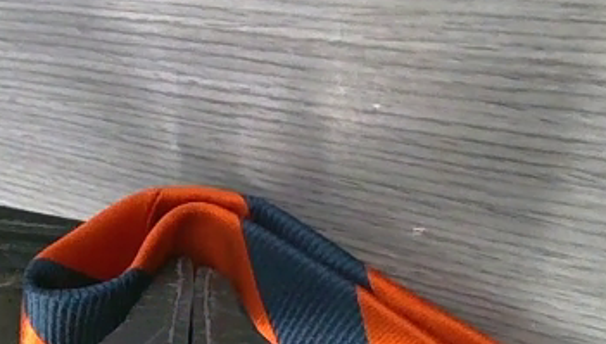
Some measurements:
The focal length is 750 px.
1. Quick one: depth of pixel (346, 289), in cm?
13.7 centimeters.
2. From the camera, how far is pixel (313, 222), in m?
0.147 meters.
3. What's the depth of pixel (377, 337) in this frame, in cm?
13.2 centimeters.
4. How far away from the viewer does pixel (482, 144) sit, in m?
0.127 meters.
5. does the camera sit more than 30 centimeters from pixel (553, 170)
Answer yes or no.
No.
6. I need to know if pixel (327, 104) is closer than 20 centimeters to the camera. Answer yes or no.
Yes.
